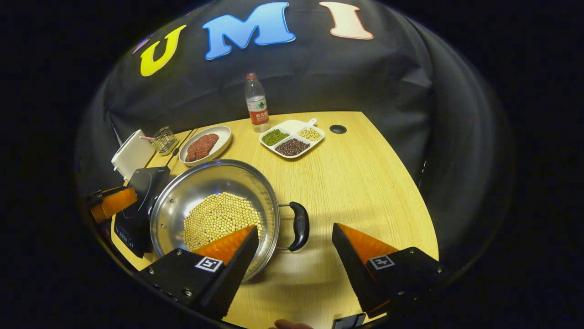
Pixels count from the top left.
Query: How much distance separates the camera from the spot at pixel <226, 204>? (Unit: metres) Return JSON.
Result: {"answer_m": 0.273}
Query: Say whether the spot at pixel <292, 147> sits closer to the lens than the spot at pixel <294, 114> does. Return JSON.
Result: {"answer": true}
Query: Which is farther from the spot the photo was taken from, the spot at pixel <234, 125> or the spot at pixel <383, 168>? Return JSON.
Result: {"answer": "spot at pixel <234, 125>"}
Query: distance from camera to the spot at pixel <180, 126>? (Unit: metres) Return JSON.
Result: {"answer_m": 0.552}
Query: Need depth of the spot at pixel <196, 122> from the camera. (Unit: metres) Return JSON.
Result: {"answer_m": 0.563}
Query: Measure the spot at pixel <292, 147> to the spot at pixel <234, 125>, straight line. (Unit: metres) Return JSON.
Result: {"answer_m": 0.323}
